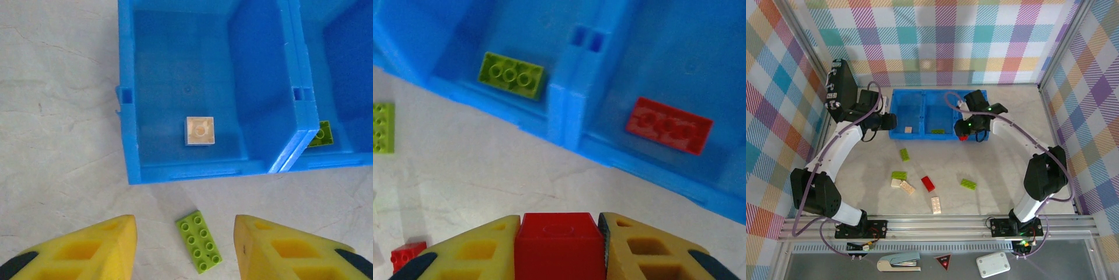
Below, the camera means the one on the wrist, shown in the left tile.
How long is the loose green brick at (200, 242) in actual size?
Answer: 6.3 centimeters
Is the width of the loose green brick at (200, 242) above 6.6 centimeters? Answer yes or no.
Answer: no
Which is nearer to us in this shot, the tray at (126, 87) or the worktop at (59, 146)?
Answer: the tray
camera to the loose green brick at (200, 242) distance pls
Answer: 25.9 centimeters
How far is the loose green brick at (200, 242) located from the worktop at (59, 146)?
Answer: 19.5 centimeters
